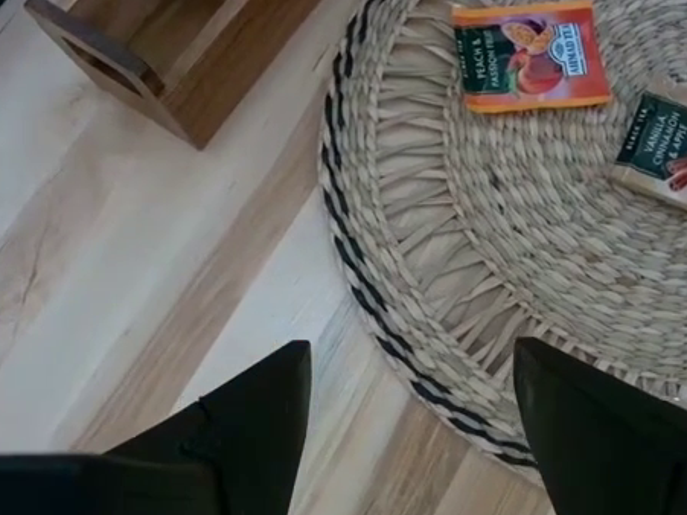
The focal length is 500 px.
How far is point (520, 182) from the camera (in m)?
0.251
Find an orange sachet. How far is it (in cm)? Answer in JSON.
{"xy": [530, 66], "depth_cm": 25.7}
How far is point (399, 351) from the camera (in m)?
0.235
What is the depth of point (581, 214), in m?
0.245
